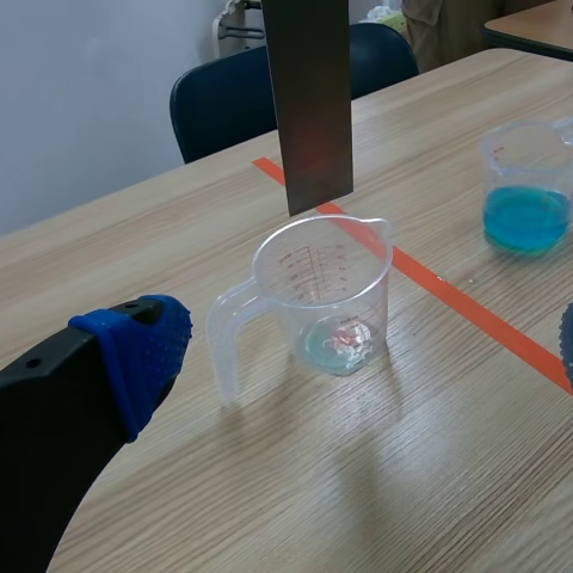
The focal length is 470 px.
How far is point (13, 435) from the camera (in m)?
0.066
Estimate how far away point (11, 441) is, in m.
0.066
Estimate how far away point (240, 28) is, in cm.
212.3
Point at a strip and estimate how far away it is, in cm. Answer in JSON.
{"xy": [535, 355], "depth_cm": 33.9}
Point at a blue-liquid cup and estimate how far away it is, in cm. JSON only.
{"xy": [556, 158], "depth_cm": 43.2}
